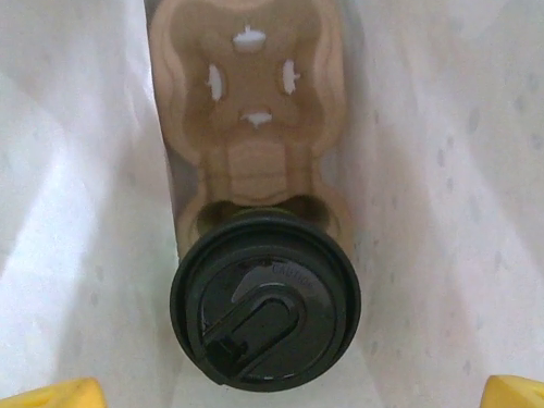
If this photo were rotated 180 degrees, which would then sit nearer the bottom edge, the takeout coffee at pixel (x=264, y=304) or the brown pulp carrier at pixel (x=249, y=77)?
the brown pulp carrier
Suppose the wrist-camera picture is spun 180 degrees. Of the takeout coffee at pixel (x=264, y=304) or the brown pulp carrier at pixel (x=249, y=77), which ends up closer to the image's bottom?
the brown pulp carrier
